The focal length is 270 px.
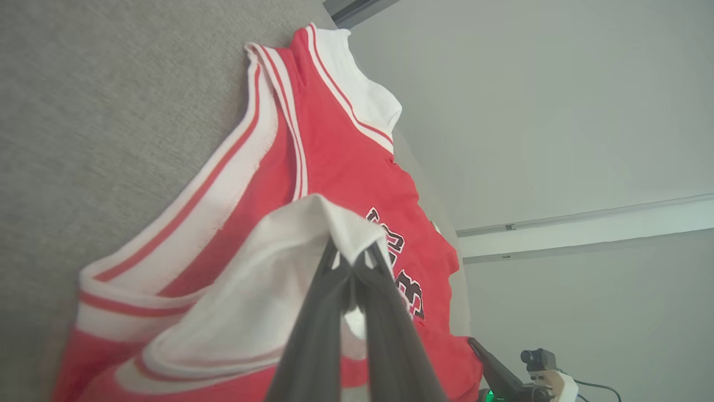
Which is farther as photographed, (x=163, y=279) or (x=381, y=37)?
(x=381, y=37)

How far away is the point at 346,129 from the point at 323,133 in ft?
0.12

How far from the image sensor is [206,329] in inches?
3.89

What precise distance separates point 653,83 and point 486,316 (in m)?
0.99

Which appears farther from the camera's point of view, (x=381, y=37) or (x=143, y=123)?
(x=381, y=37)

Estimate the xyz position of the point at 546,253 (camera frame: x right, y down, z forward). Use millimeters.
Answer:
(788, 234, 1115)

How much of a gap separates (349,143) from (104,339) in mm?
195

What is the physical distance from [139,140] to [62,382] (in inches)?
3.33

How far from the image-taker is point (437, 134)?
0.80m

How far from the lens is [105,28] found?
104 mm

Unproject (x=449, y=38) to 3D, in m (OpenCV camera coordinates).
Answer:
(0.200, -0.330, 0.572)

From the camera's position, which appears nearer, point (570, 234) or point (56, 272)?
point (56, 272)

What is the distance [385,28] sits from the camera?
57.0 cm

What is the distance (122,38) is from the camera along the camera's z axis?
10.9cm

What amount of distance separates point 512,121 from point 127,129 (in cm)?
82.1

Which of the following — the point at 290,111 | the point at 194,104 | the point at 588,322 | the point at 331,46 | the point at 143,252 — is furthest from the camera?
the point at 588,322

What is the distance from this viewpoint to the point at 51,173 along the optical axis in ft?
0.28

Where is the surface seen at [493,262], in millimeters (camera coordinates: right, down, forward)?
(610, 293, 1204)

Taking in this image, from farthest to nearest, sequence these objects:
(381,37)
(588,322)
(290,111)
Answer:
(588,322) → (381,37) → (290,111)

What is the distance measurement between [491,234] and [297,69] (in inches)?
48.07

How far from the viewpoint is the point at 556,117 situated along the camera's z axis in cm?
69.6

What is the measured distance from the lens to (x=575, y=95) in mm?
639

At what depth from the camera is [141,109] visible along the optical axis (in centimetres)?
11.1
